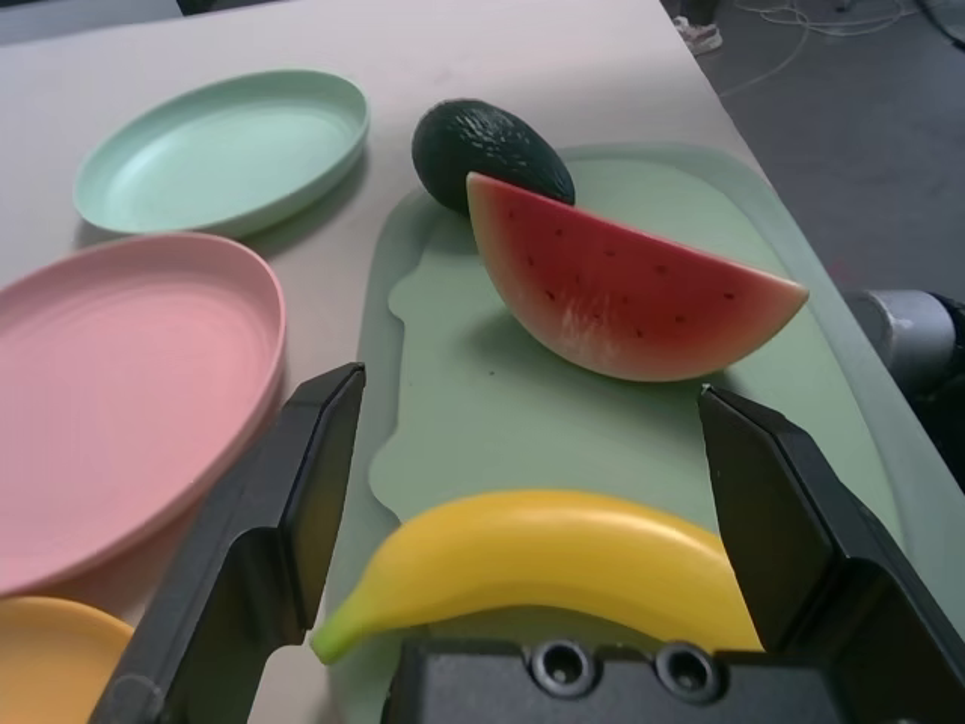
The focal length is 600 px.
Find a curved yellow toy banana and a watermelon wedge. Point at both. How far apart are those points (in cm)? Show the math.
Curved yellow toy banana: at (614, 558), depth ≈ 17.5 cm
Watermelon wedge: at (628, 302), depth ≈ 22.3 cm
Offset in the image plane ≈ 8.2 cm
Depth offset = 22.3 − 17.5 = 4.8 cm
Straight-line distance = √(offset in the image plane² + depth offset²) = √(8.2² + 4.8²) = 9.5 cm
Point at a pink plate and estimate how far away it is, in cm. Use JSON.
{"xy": [142, 343], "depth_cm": 30.7}
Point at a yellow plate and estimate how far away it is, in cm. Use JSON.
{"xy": [62, 647], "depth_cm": 20.9}
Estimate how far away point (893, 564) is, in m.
0.076
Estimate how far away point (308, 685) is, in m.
0.193
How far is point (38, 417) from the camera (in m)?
0.283
